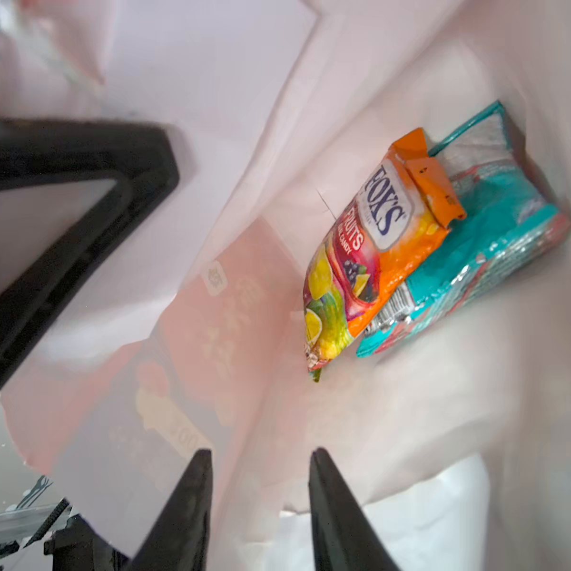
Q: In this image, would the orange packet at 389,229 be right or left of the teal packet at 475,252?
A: Left
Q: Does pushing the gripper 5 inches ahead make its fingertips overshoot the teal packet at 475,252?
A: Yes
